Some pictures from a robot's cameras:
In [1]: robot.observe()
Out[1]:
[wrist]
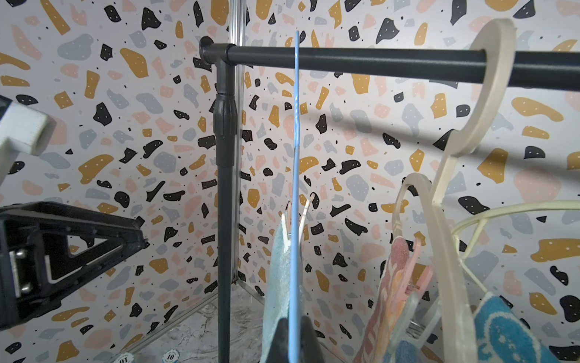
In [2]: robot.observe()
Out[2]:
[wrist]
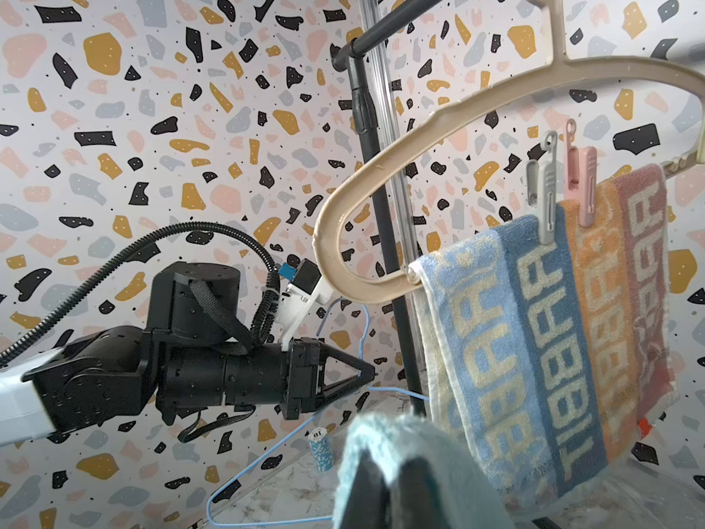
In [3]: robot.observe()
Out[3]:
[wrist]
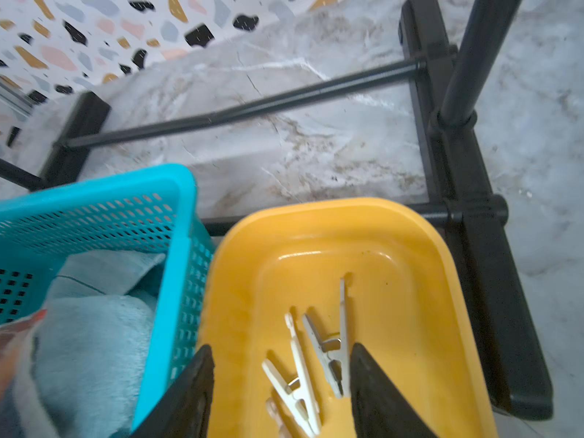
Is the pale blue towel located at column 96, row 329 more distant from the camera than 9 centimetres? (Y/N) Y
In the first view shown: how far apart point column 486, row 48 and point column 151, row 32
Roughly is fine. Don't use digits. sixty-five centimetres
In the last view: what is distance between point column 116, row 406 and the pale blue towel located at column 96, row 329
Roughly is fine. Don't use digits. six centimetres
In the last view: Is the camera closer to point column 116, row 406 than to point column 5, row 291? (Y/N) Y
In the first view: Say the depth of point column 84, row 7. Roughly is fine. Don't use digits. forty-eight centimetres
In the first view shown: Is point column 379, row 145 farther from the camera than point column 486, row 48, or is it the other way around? point column 379, row 145
